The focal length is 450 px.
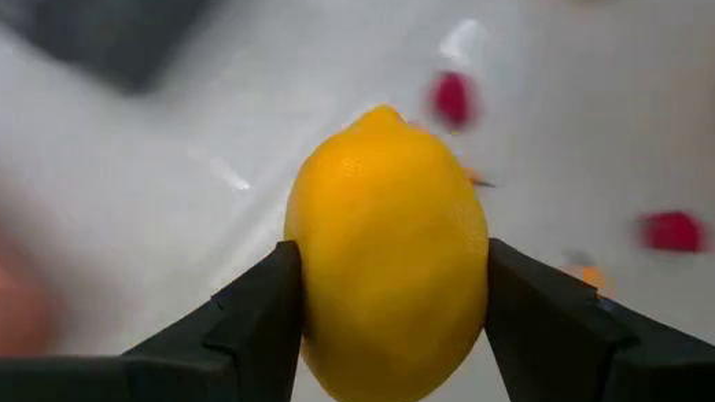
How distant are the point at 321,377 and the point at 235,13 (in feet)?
1.030

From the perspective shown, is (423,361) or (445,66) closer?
(423,361)

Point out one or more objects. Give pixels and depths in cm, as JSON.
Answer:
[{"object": "yellow lemon", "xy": [386, 259], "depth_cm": 9.2}]

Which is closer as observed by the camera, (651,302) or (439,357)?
(439,357)

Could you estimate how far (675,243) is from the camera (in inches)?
11.74

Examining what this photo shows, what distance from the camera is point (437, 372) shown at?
0.326 ft

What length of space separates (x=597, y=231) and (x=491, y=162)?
0.087m

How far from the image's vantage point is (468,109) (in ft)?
1.065

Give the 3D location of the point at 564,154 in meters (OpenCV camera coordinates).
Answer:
(0.150, -0.034, 0.324)

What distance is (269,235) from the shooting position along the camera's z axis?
12.39 inches

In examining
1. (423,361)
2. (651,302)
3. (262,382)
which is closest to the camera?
(262,382)

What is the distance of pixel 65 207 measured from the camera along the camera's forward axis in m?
0.317

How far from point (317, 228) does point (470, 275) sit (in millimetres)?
34

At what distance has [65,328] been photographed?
30.3 centimetres

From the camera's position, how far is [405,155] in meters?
0.096

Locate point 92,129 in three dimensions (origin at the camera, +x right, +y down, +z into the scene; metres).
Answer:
(-0.199, -0.054, 0.325)

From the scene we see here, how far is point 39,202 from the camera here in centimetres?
31.7

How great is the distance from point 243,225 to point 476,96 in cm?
19.5
